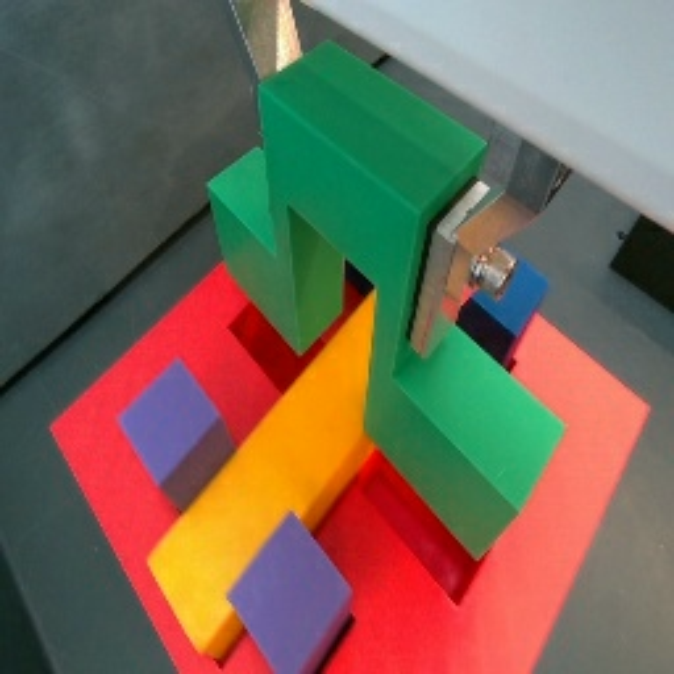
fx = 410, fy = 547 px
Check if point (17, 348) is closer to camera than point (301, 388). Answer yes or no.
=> No
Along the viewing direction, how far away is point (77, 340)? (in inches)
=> 12.2 in
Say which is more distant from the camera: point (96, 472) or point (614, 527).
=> Point (614, 527)
